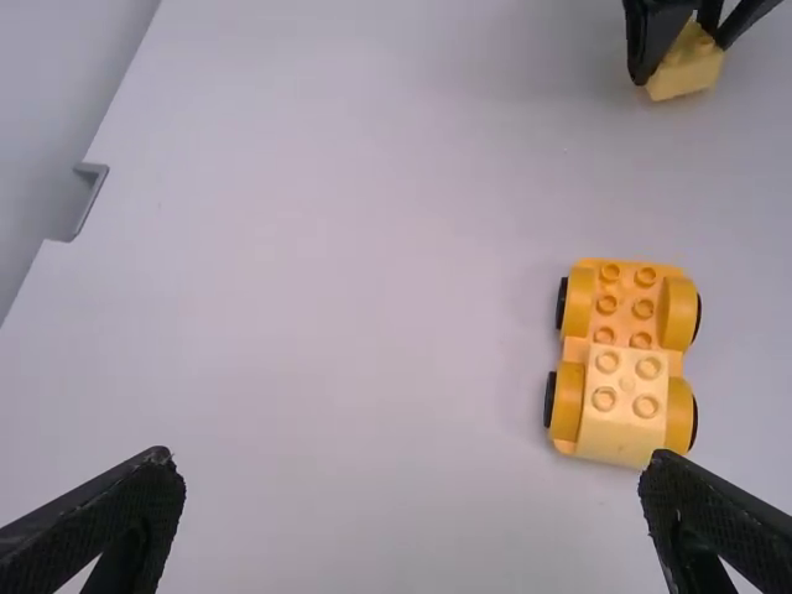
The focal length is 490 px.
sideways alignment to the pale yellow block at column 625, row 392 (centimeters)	8.9 right
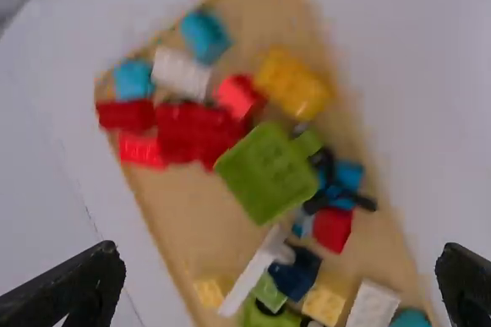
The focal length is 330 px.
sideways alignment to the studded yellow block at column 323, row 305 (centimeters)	4.1 right
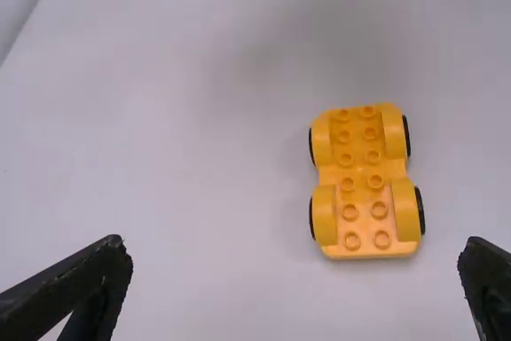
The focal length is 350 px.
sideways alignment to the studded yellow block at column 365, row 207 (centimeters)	4.1 right
